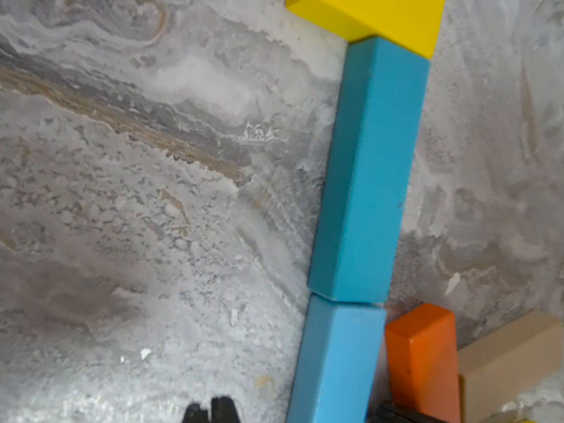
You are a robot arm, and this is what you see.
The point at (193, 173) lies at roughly 11.7 centimeters from the camera.
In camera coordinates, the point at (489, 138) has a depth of 20.7 centimeters.
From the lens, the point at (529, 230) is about 24.0 centimeters away.
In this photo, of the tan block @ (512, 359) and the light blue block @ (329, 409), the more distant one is the tan block.
